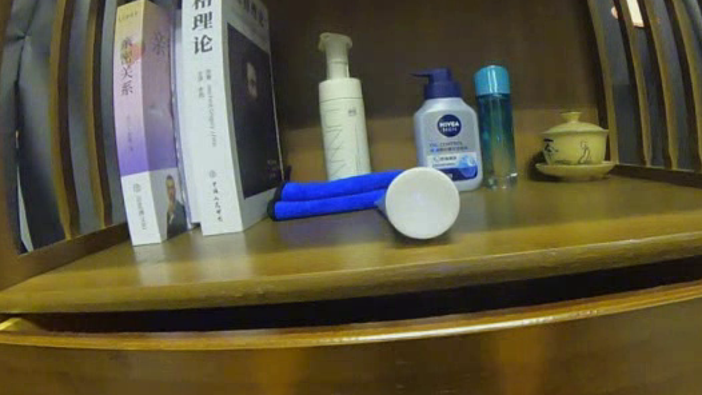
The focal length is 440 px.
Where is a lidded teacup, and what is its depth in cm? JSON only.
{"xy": [574, 144], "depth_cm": 41.7}
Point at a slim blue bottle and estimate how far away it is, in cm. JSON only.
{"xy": [494, 127], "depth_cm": 41.5}
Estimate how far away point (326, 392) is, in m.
0.130
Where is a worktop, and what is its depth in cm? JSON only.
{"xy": [369, 251], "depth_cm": 21.9}
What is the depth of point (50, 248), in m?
0.247
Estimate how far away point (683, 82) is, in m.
0.314
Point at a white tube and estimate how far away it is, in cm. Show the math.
Pixel: (422, 202)
Edge pixels: (387, 221), (455, 187)
Size in pixels = √((455 - 387)² + (221 - 187)²) = 76 px
Physical size ≈ 3.9 cm
Depth = focal length × physical size / size in pixels = 440 × 3.9 / 76 = 22.6 cm
